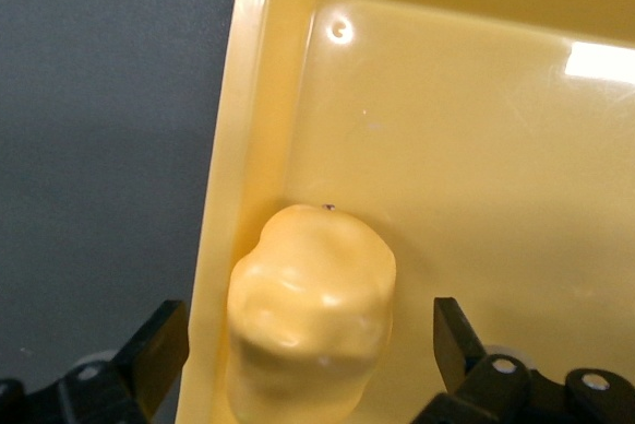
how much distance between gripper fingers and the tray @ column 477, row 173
96 millimeters
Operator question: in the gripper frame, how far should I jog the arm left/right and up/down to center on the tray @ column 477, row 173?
right 72 millimeters and up 57 millimeters
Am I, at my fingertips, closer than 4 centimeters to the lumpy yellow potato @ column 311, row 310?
yes
